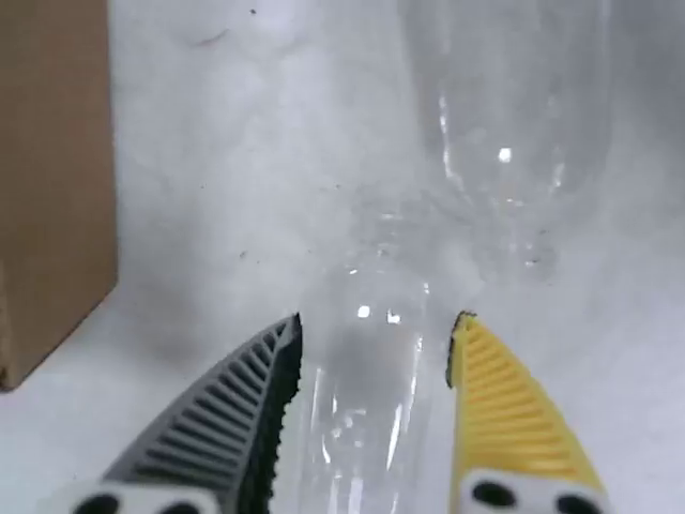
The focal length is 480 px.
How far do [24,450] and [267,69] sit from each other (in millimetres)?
171

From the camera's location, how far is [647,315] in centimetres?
15.0

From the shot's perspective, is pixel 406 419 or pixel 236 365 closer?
pixel 236 365

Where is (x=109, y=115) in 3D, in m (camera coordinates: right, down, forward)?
(-0.063, -0.038, 0.130)

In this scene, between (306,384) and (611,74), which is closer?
(611,74)

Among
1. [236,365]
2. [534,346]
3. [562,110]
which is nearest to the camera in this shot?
[236,365]

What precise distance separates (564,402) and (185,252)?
0.439 ft

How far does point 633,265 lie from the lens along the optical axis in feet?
0.473

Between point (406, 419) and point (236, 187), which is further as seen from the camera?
point (406, 419)

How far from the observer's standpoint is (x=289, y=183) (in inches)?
5.53

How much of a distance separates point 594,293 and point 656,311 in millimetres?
20

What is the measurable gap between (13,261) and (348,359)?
0.326ft

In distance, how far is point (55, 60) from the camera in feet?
0.326

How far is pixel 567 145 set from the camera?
13.2 centimetres

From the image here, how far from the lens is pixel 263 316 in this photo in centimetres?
15.8

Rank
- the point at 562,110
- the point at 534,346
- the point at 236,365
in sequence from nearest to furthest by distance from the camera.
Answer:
the point at 236,365 → the point at 562,110 → the point at 534,346

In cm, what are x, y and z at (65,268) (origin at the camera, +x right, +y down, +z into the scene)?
(-6.9, 0.3, 11.9)

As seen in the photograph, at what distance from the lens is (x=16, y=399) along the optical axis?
176 millimetres

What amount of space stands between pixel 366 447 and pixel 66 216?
12.3 centimetres

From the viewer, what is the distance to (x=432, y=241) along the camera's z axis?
144 millimetres

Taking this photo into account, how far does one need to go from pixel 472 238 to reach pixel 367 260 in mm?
32

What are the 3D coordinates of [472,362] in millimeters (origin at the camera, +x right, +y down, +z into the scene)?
(29, 24, 111)

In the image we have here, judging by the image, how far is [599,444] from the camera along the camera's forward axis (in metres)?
0.169
